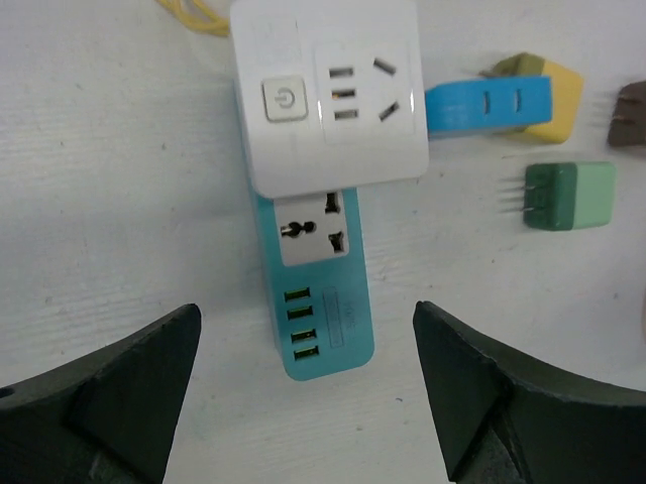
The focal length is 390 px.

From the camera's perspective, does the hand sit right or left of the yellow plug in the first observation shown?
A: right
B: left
B

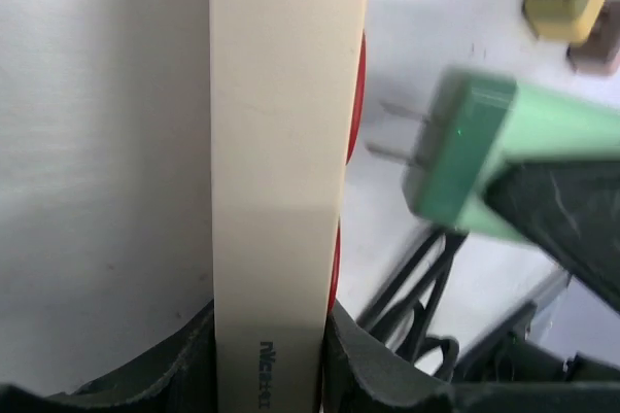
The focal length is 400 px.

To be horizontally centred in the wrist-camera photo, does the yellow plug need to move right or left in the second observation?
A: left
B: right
A

